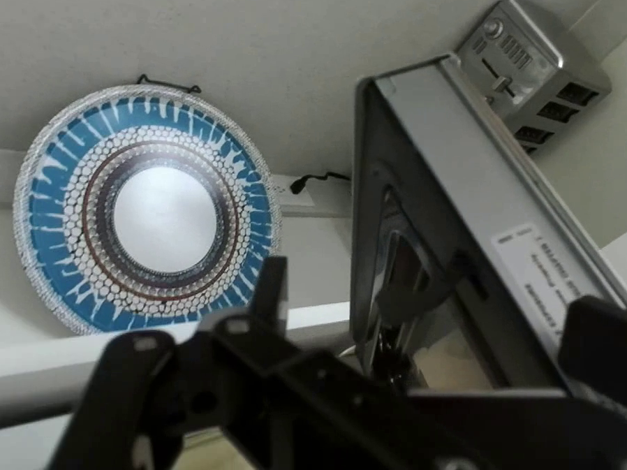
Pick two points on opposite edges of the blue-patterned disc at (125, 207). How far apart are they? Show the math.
Physical size ≈ 41.0 cm
Opposite edges: (14, 222), (269, 188)
Size in pixels = sqrt((269 - 14)^2 + (222 - 188)^2) = 257 px
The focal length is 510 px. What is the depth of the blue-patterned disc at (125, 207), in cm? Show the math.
Depth = focal length * physical size / size in pixels = 510 * 41.0 / 257 = 81.4 cm
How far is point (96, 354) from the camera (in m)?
0.338
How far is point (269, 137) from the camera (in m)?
1.027
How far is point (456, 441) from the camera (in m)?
0.074
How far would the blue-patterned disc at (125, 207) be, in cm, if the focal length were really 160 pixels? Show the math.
Depth = focal length * physical size / size in pixels = 160 * 41.0 / 257 = 25.5 cm
